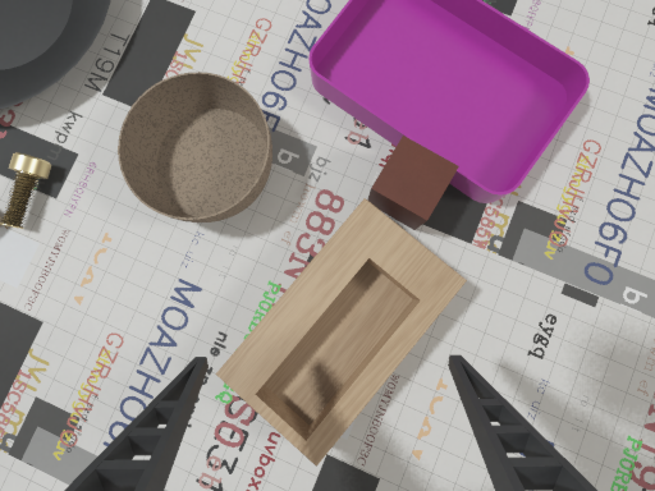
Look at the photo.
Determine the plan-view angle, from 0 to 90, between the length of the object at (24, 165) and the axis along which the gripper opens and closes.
77°
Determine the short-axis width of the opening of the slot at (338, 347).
3.3 cm
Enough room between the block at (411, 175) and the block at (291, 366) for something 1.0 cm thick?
No
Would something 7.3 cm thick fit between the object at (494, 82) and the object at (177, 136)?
No
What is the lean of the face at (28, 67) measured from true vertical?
66°
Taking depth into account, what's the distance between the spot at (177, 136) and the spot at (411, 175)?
14.2 cm
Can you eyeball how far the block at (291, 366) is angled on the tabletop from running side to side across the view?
50°
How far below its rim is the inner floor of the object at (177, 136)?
2.9 cm
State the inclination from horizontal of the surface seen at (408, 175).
0°
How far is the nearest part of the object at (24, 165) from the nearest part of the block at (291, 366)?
14.7 cm
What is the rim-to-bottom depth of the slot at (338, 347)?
2.0 cm
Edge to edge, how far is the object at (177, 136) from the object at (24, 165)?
6.0 cm
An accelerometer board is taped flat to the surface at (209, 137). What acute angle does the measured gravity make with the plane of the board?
90°
